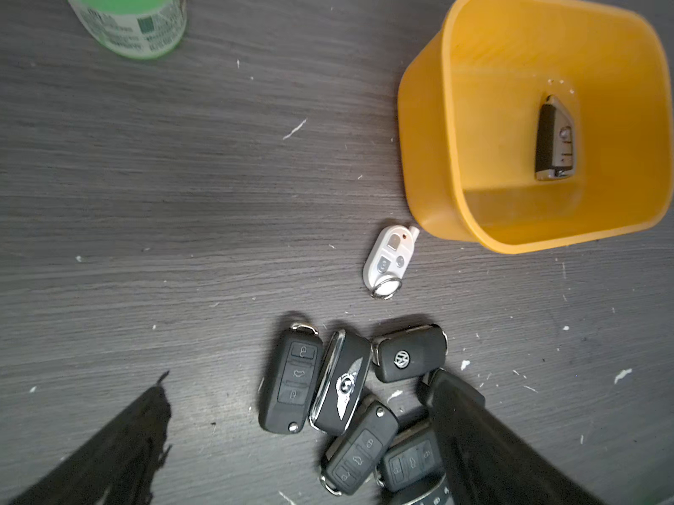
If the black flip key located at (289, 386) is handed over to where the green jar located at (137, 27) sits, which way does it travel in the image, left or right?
Left.
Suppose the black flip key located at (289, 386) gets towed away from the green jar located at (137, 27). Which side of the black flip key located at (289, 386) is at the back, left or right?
Left.
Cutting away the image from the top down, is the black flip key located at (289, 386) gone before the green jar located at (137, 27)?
No.
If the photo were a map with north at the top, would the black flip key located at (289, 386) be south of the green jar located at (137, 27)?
Yes.
